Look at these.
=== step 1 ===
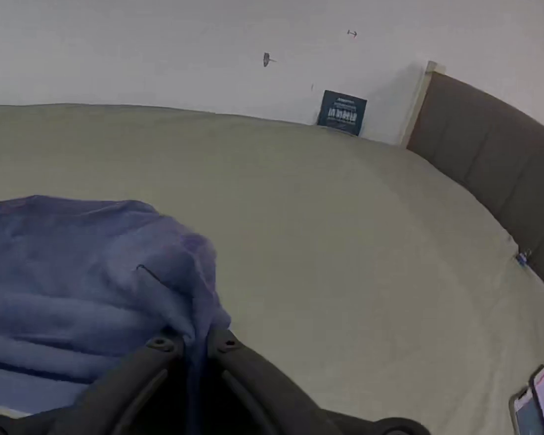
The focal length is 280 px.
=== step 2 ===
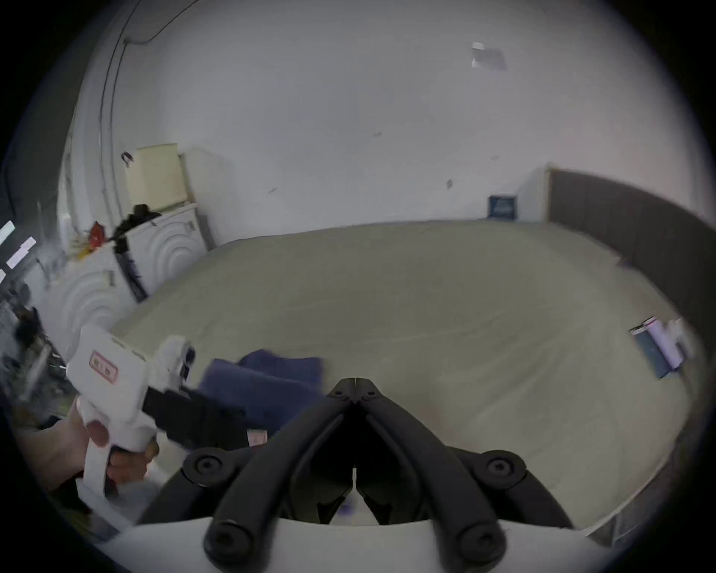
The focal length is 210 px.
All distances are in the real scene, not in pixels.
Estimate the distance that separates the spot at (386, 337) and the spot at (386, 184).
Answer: approximately 905 mm
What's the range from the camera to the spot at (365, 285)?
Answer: approximately 482 mm
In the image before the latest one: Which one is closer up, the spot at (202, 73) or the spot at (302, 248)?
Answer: the spot at (302, 248)
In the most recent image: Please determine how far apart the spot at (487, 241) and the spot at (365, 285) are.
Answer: approximately 488 mm
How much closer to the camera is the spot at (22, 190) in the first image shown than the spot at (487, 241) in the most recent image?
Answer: 338 mm
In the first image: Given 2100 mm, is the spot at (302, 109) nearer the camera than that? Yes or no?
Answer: yes
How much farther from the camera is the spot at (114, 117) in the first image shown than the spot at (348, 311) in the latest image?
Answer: 209 mm
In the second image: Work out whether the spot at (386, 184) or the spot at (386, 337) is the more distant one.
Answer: the spot at (386, 184)
